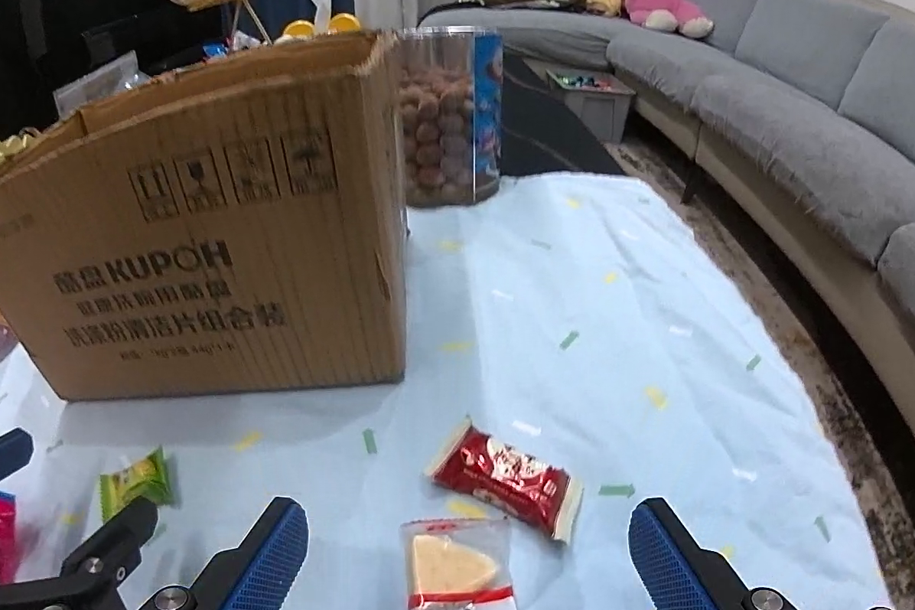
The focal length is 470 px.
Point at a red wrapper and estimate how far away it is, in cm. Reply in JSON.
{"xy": [505, 478], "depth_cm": 17.8}
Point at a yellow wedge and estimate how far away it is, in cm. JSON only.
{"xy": [457, 582], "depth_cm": 15.8}
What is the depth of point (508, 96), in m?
0.616
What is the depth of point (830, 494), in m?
0.177
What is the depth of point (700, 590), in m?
0.078
